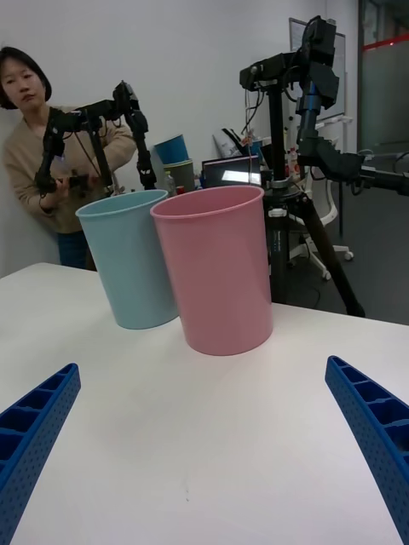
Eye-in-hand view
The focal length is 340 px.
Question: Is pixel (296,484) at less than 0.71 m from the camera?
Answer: yes

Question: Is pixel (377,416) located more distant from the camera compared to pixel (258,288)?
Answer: no

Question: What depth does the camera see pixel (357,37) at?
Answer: 4.322 m

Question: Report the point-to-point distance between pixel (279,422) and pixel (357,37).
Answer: 5.489 m

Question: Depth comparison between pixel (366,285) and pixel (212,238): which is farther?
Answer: pixel (366,285)

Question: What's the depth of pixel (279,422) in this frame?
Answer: 0.369 m

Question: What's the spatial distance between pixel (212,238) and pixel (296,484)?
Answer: 0.273 m

